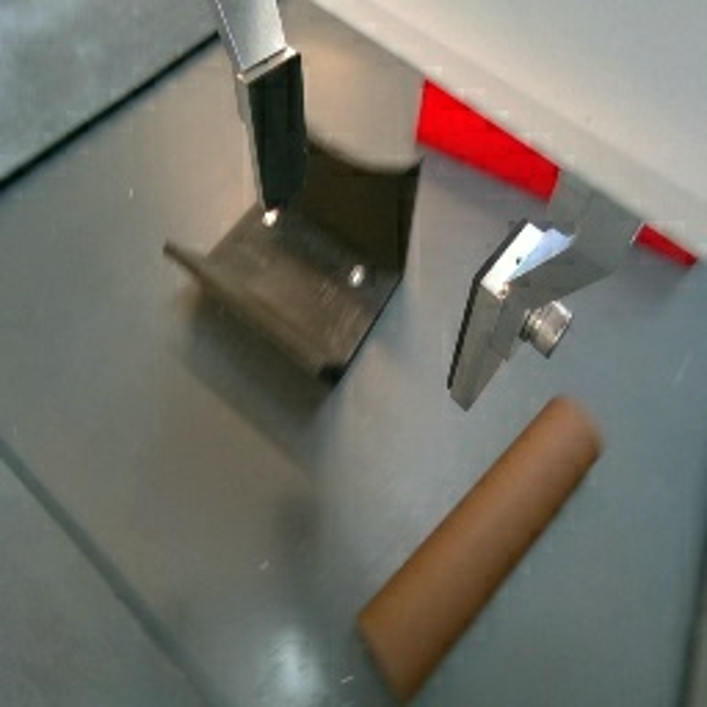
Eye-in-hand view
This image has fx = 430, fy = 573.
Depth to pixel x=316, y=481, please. It's about 24.1 cm away.
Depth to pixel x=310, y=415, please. It's about 26.0 cm away.
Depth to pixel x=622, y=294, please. It's about 31.0 cm away.
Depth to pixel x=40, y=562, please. It's about 19.9 cm away.
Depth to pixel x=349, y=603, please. It's about 21.4 cm away.
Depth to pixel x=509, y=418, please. It's about 26.3 cm away.
